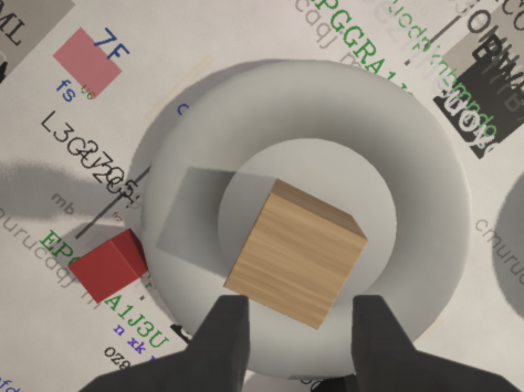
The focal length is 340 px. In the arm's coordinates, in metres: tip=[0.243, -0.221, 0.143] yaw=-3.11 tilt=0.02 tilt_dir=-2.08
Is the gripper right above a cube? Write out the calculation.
Cube: pixel (296, 255)
Spot straight below the gripper: (300, 261)
Offset right in the picture ≈ -0.001 m
Offset up in the picture ≈ 0.003 m
Picture right, in the arm's axes = (cos(yaw), sin(yaw)) = (cos(-3.11), sin(-3.11)) = (-1.000, -0.032)
Picture up, in the arm's axes = (-sin(yaw), cos(yaw)) = (0.032, -1.000)
Move = offset right * picture right + offset up * picture up = -0.001 * (-1.000, -0.032) + 0.003 * (0.032, -1.000) = (0.001, -0.003) m
Goal = tip + move = (0.243, -0.221) + (0.001, -0.003) = (0.244, -0.224) m
Distance to move = sqrt(0.001^2 + (-0.003)^2) = 0.003 m
Lined up (within 0.02 m)? 0.003 < 0.02, so yes
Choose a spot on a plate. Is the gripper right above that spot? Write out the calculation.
Plate: pixel (331, 159)
Spot straight below the gripper: (300, 261)
Offset right in the picture ≈ 0.018 m
Offset up in the picture ≈ 0.043 m
Picture right, in the arm's axes = (cos(yaw), sin(yaw)) = (cos(-3.11), sin(-3.11)) = (-1.000, -0.032)
Picture up, in the arm's axes = (-sin(yaw), cos(yaw)) = (0.032, -1.000)
Move = offset right * picture right + offset up * picture up = 0.018 * (-1.000, -0.032) + 0.043 * (0.032, -1.000) = (-0.017, -0.044) m
Goal = tip + move = (0.243, -0.221) + (-0.017, -0.044) = (0.226, -0.265) m
Distance to move = sqrt((-0.017)^2 + (-0.044)^2) = 0.047 m
Lined up (within 0.02 m)? 0.047 >= 0.02, so no
